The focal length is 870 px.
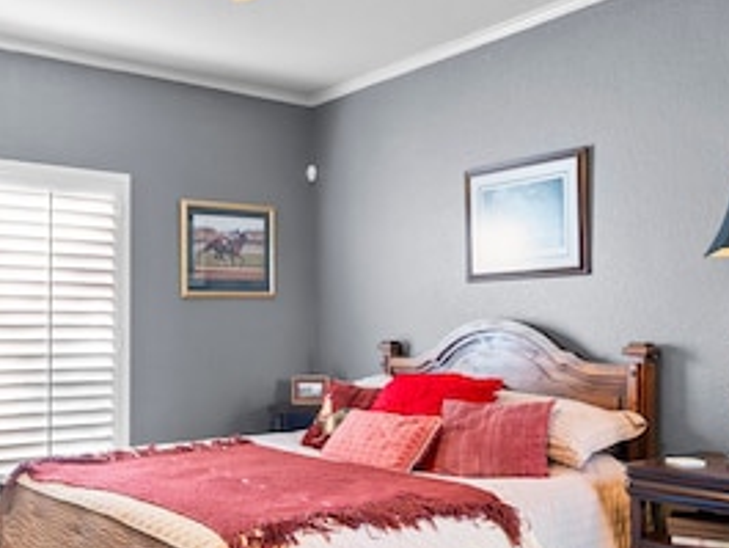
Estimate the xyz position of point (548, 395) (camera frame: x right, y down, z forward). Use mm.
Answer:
(864, 588, 4241)

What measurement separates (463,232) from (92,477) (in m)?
2.47

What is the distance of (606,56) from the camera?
4.25m

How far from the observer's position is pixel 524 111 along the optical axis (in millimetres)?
4610

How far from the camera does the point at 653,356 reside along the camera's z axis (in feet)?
12.9

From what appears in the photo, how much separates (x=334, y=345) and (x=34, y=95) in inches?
93.3

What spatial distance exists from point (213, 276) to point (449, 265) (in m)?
1.46

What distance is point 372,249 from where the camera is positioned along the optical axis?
215 inches

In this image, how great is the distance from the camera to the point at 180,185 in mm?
5254

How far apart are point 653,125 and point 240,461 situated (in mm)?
2341

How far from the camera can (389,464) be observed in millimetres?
3705

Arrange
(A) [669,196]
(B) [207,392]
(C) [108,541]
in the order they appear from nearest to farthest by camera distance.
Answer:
(C) [108,541], (A) [669,196], (B) [207,392]

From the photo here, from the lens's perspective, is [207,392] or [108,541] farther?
[207,392]

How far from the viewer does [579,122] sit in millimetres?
4355

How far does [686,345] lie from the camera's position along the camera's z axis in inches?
152

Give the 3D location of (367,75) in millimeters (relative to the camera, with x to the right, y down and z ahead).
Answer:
(-5, -1202, 5505)

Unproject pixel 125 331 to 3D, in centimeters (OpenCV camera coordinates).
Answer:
(-138, 34, 490)

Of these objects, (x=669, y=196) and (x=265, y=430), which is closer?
(x=669, y=196)

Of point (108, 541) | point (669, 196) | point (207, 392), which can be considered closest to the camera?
point (108, 541)

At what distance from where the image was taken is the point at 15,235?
453 cm

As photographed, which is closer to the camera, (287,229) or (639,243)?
(639,243)

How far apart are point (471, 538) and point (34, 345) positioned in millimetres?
2762

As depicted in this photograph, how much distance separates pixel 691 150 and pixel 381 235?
200 centimetres
